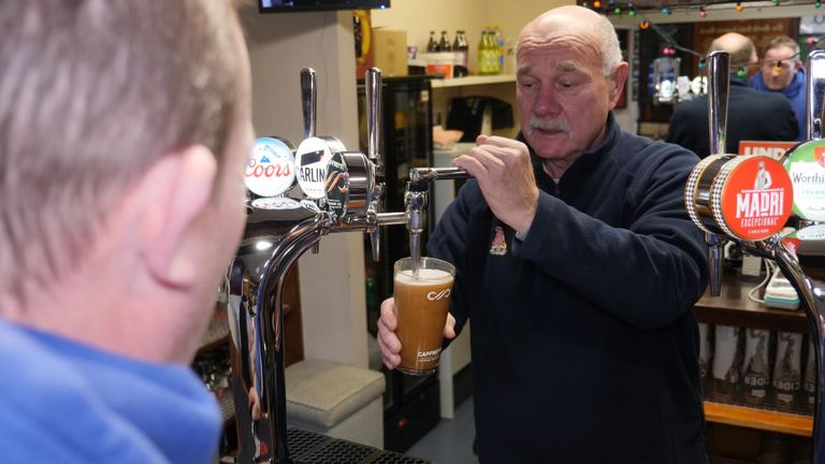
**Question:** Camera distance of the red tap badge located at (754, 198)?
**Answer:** About 55.6 in from the camera.

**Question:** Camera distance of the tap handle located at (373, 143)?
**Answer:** About 62.8 in from the camera.

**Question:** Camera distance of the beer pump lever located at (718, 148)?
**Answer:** About 58.5 in from the camera.

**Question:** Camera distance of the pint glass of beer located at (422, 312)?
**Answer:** About 64.6 in from the camera.

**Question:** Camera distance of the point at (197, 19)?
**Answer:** About 37.8 in from the camera.

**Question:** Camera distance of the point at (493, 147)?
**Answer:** About 66.5 in from the camera.

